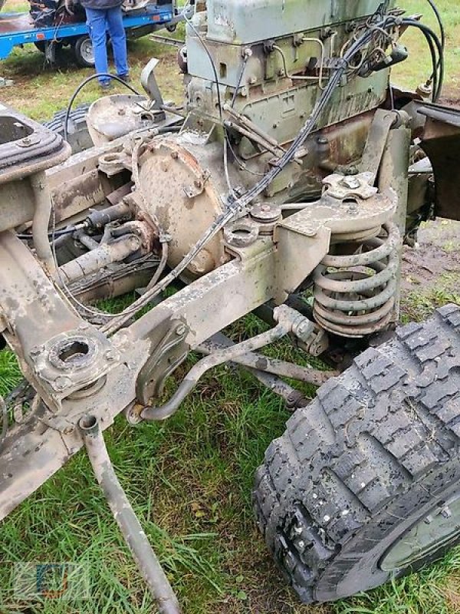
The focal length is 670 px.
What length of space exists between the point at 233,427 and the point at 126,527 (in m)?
1.30

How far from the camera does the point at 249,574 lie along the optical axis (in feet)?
8.71

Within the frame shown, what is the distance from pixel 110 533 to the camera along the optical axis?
2.77 metres

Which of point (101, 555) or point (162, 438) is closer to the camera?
point (101, 555)

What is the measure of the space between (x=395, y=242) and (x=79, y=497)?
1.73 meters

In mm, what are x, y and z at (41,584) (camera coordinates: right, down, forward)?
(-723, 1065, 2562)

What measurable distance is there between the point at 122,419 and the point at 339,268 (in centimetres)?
134

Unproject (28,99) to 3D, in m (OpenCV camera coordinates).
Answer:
(-2.58, -2.66, 8.55)

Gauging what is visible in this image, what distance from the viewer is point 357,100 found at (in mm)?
3283

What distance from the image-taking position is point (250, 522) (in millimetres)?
2828

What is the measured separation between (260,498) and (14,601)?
3.31 feet

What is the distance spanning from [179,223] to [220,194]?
0.23m

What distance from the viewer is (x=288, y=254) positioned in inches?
102

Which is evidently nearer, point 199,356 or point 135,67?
point 199,356

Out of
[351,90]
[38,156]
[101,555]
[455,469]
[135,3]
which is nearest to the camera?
[38,156]

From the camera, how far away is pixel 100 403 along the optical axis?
2094 millimetres

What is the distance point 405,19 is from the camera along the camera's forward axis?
2959mm

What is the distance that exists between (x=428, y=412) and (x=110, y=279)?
154cm

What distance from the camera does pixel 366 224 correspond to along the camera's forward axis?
2.52 meters

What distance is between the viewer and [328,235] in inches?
96.7

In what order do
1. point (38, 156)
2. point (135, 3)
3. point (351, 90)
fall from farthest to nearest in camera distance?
point (135, 3) → point (351, 90) → point (38, 156)

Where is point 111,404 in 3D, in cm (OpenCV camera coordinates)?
(-38, 32, 217)

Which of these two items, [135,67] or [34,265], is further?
[135,67]
